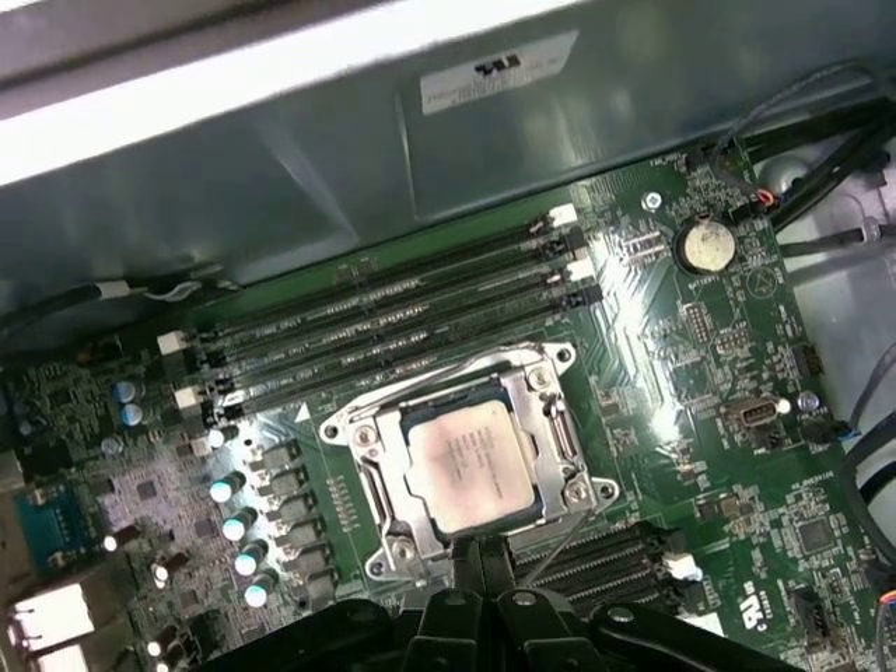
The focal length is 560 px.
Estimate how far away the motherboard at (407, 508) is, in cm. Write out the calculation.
Real size ≈ 28.2 cm
Edge pixels: (134, 583), (823, 396)
Size in pixels = √((823 - 134)² + (583 - 396)²) = 714 px
Depth = focal length · real size / size in pixels = 560 · 28.2 / 714 = 22.1 cm
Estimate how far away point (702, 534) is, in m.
0.220
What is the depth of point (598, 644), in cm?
10.0
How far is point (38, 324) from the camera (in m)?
0.162
